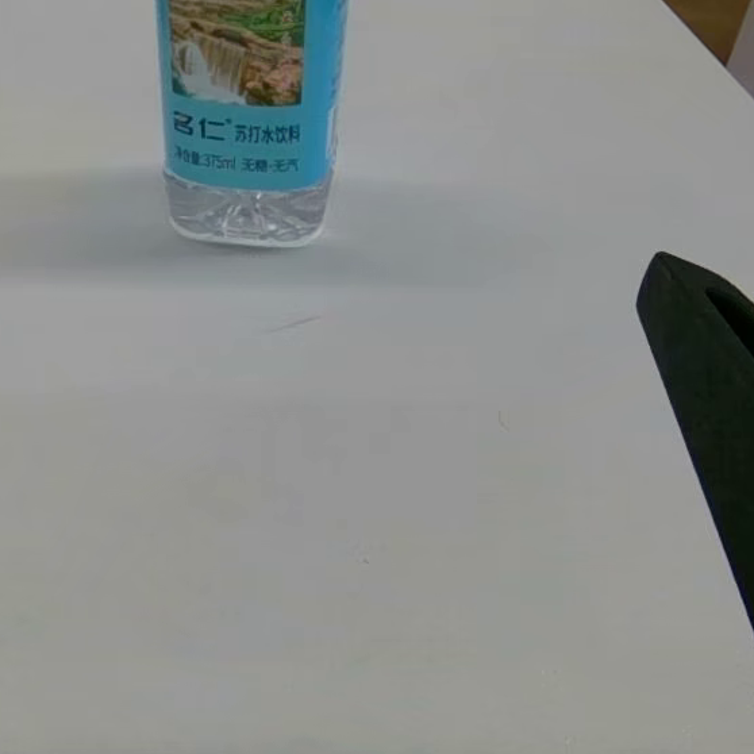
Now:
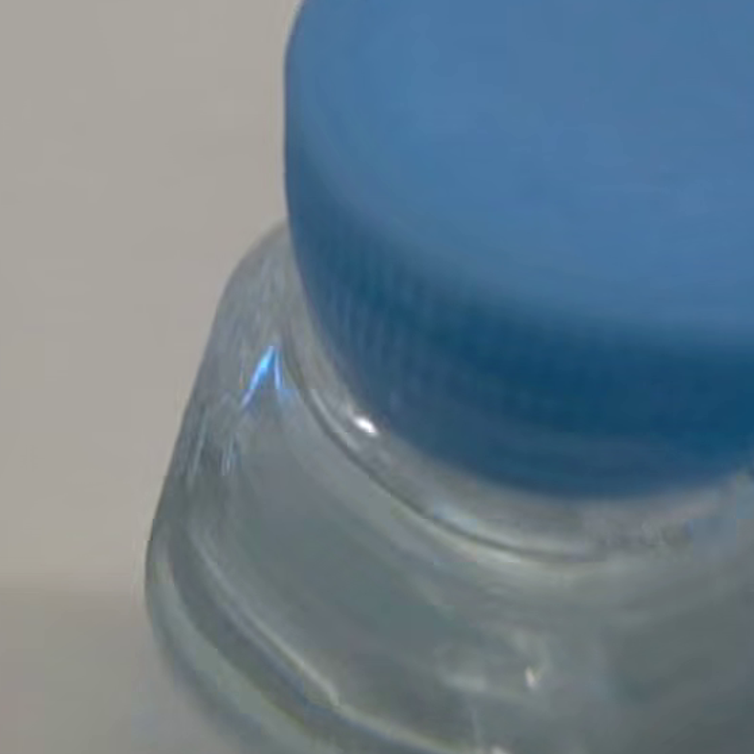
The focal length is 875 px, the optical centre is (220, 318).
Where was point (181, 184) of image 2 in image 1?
[102, 50]
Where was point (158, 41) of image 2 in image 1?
[88, 0]
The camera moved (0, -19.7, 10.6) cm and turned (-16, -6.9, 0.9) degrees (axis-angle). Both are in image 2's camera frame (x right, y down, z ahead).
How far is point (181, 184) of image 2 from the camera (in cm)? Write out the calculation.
Match in image 1: (102, 50)
Lens distortion: small
Corrected for the turn = (102, 50) rotated by (16, 6.9, -0.9) degrees = (193, -245)
Parallax in y = -245 - 184 = -429 px
Pixels from centre = -245 - 318 = -563 px
Depth = (focal length * move down - pixels from centre * move ahead) / parallax = (875 * (-19.7) - (-563) * 10.6) / (-429) = (-17237.5 - (-5967.8)) / (-429) = -11269.7 / (-429) = 26.3 cm
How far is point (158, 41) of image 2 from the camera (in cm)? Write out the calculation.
Match in image 1: (88, 0)
Lens distortion: small
Corrected for the turn = (88, 0) rotated by (16, 6.9, -0.9) degrees = (175, -309)
Parallax in y = -309 - 41 = -350 px
Pixels from centre = -309 - 318 = -627 px
Depth = (focal length * move down - pixels from centre * move ahead) / parallax = (875 * (-19.7) - (-627) * 10.6) / (-350) = (-17237.5 - (-6646.2)) / (-350) = -10591.3 / (-350) = 30.3 cm
